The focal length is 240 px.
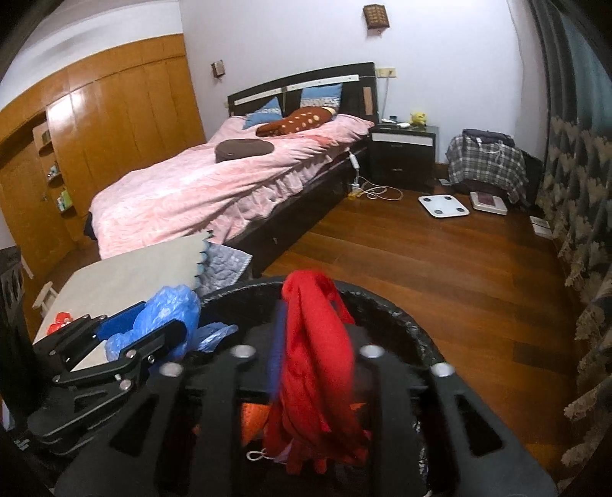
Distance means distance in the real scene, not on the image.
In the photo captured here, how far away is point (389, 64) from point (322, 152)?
110.9 centimetres

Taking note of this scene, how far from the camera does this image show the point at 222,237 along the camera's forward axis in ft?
2.877

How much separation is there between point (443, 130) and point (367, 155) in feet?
2.254

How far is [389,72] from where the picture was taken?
140.4 centimetres

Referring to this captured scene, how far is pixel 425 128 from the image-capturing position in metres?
1.394

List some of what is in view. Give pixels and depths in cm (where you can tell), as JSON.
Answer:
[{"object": "pink bed", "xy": [214, 187], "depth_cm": 85.5}, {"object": "quilted cloth", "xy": [226, 264], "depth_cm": 55.8}, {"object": "red cloth", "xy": [314, 367]}]

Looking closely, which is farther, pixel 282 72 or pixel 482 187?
pixel 282 72

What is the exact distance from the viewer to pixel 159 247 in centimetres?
49.1

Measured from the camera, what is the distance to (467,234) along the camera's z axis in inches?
42.68

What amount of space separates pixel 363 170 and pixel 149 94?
10.165ft

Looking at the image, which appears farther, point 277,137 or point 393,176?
point 393,176

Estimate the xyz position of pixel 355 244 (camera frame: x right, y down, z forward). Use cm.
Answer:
(24.8, -3.5, 119.3)

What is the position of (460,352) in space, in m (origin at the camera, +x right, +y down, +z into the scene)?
(0.523, 0.345, 0.618)

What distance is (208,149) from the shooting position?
1.655 metres

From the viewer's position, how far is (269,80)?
2.039 m

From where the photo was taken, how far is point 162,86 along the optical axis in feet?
7.412

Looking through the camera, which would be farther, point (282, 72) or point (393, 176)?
point (282, 72)

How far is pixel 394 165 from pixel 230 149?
114.4 cm
